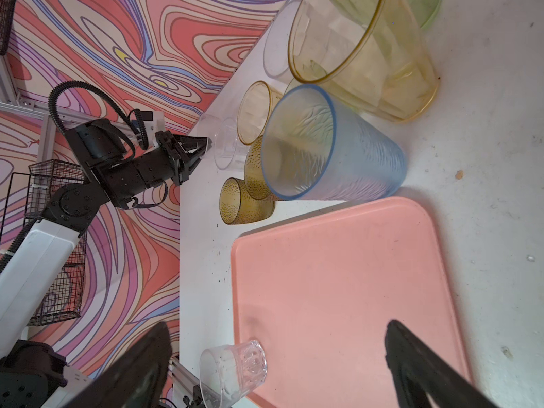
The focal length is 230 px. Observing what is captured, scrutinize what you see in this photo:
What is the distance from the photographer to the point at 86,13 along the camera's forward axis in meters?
0.479

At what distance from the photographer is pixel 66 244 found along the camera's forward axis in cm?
34.6

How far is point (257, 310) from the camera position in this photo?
428mm

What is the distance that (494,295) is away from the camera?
0.184 metres

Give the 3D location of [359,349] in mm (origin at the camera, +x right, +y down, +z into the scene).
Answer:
(103, 160, 268)

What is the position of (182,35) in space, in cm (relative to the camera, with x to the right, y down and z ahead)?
(-20.5, -36.2, 52.9)

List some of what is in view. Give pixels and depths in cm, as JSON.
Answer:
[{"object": "salmon-pink tray", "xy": [349, 283], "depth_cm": 28.5}]

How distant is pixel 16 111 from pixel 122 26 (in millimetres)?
441

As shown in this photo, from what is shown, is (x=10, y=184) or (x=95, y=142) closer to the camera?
(x=95, y=142)

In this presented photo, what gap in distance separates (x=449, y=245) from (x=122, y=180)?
1.548 feet

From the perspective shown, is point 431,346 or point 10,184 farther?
point 10,184

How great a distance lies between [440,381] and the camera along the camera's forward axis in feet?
0.219

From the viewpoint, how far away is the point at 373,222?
0.873 feet

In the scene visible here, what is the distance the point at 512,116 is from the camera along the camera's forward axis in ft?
0.600

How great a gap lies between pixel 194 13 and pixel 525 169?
59.2 centimetres

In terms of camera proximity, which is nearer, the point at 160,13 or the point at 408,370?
the point at 408,370

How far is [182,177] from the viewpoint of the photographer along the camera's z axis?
0.474 m

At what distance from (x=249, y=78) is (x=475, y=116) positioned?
0.447 meters
